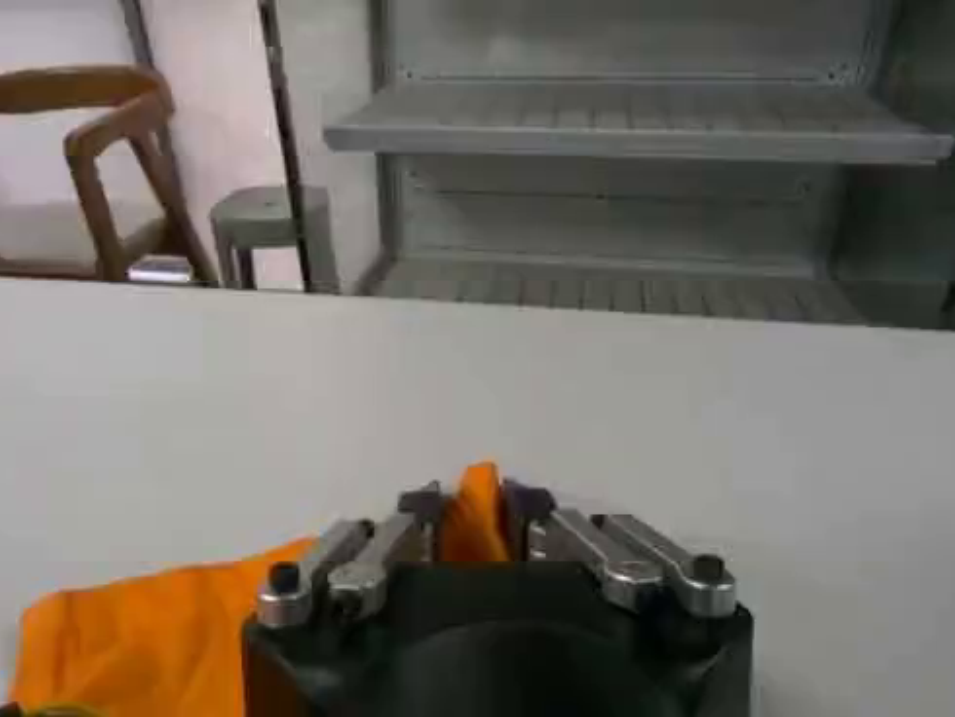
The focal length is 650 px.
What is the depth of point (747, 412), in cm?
26.5
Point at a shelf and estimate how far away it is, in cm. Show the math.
Position in the image: (648, 125)
Edge pixels: (350, 113), (917, 125)
Apparent size = √((917 - 350)² + (125 - 113)²) = 567 px
Physical size ≈ 86.7 cm
Depth = focal length · physical size / apparent size = 650 · 86.7 / 567 = 99.4 cm
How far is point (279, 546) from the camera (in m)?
0.212
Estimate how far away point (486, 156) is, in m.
1.334
